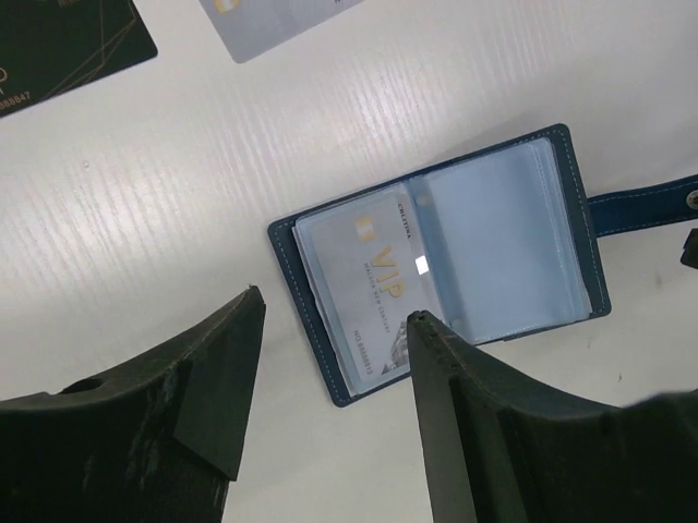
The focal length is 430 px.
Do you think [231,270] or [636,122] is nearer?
[231,270]

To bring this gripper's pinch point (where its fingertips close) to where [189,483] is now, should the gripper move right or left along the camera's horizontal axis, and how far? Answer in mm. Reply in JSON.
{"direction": "left", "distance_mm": 28}

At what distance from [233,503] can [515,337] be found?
17.9 cm

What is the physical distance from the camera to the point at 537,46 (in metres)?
0.233

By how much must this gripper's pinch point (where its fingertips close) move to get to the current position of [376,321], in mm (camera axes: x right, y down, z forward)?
(19, 10, 72)

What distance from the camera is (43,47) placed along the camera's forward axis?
0.180 m

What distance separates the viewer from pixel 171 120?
19.5 cm

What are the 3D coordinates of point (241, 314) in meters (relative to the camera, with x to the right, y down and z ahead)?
(-0.035, 0.015, 0.134)

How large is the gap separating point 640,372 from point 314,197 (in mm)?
242

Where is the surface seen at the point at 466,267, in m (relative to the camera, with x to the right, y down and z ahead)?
(0.061, 0.000, 0.229)

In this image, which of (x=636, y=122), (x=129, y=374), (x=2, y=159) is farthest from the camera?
(x=636, y=122)

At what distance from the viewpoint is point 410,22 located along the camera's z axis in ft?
0.706

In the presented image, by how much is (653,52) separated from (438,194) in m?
0.164

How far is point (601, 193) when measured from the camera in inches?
9.96

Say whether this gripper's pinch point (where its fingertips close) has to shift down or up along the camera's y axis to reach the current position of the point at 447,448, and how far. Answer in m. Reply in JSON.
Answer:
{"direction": "down", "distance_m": 0.020}

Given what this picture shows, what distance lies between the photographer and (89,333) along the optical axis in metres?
0.197

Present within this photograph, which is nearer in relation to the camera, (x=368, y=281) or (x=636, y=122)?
(x=368, y=281)

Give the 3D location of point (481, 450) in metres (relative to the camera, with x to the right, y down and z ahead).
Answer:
(0.021, 0.029, 0.068)

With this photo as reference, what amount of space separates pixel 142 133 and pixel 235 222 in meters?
0.057

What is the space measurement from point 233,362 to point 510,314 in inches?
6.68

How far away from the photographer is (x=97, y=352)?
19.9cm

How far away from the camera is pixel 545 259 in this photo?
9.44 inches

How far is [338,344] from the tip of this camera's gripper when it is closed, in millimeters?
72

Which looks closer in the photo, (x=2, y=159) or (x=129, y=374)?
(x=129, y=374)

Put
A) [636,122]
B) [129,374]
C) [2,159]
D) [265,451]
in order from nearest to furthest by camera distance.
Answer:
[129,374], [2,159], [265,451], [636,122]

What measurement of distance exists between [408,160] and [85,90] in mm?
153

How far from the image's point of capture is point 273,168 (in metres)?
0.208
